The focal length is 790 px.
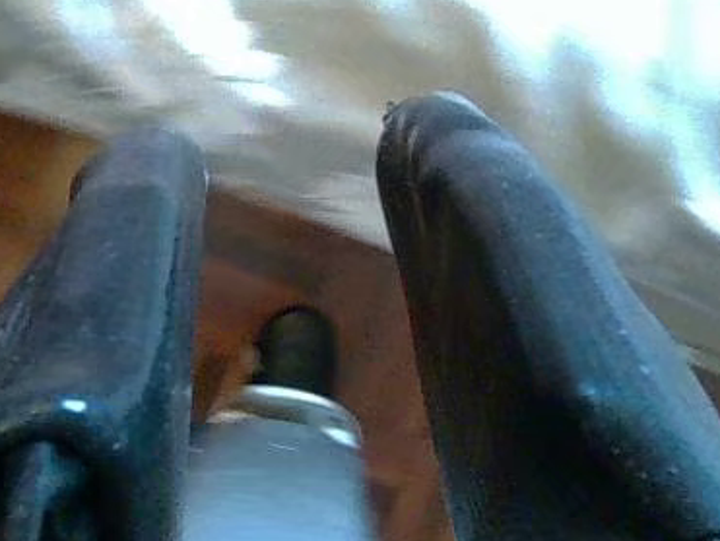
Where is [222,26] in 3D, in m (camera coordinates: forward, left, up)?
(0.260, 0.048, 0.085)

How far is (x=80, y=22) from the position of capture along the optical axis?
26.9cm

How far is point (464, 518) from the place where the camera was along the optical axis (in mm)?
77

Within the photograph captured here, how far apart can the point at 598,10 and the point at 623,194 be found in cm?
6.5

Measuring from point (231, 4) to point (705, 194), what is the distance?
0.169m

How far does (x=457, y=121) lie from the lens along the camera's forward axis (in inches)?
3.30

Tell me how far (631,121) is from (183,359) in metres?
0.219

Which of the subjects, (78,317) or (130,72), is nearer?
(78,317)

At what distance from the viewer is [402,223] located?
0.299 feet

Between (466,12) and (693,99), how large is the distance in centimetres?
7.5

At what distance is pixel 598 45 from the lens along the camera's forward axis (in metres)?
0.239

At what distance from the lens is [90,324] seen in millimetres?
58

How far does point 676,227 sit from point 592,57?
0.071 meters

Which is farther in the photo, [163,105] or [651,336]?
[163,105]

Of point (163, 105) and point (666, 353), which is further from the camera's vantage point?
point (163, 105)

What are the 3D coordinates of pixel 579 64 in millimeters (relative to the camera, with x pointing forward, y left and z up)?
(242, -67, 63)

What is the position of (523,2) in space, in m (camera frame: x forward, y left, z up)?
(0.236, -0.049, 0.081)

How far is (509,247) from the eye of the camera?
0.066 meters

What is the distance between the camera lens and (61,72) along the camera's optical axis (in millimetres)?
306

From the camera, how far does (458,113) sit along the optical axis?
0.087 metres

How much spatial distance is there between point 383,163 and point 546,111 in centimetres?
16.5
